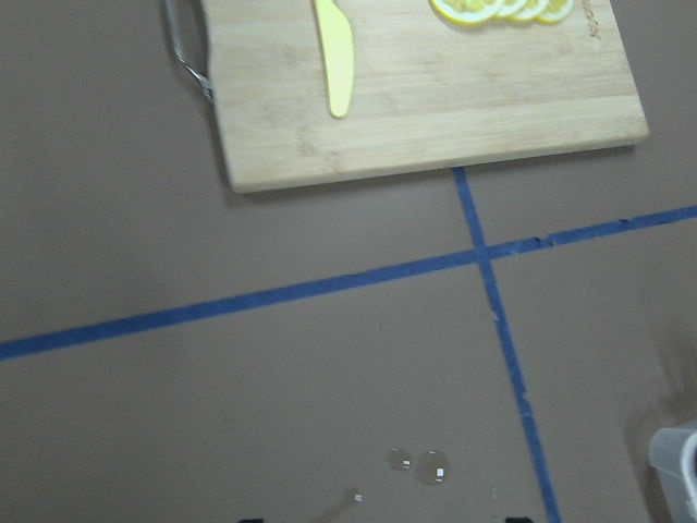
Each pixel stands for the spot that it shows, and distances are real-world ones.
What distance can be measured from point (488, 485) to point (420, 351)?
0.332 ft

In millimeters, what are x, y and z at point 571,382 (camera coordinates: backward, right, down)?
(-372, 163, 87)

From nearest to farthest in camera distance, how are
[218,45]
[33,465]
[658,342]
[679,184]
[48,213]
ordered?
[33,465]
[48,213]
[218,45]
[658,342]
[679,184]

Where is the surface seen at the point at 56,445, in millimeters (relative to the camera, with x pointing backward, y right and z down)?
(-287, -167, 103)

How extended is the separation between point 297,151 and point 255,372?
14.5 cm

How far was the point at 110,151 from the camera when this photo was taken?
320 millimetres

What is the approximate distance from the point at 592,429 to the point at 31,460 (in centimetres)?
36.7

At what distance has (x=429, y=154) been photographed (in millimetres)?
357

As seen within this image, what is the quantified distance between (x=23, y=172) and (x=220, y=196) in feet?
0.38

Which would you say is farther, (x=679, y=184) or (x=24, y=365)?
(x=679, y=184)

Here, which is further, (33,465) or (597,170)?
(597,170)

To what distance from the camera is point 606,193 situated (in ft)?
1.33

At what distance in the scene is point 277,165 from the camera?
1.081 ft

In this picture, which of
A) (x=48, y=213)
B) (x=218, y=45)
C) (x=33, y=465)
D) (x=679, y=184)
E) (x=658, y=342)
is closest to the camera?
(x=33, y=465)

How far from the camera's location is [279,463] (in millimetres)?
313

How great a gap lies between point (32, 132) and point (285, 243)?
0.17 m

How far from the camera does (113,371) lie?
11.82 inches

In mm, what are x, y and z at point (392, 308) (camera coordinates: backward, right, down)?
(-348, 30, 30)

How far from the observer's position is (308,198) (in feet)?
1.13

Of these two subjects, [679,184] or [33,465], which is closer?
[33,465]

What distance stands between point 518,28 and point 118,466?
41.3cm

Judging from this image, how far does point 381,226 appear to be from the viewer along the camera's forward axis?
0.36m

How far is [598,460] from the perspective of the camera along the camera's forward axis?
36.6cm
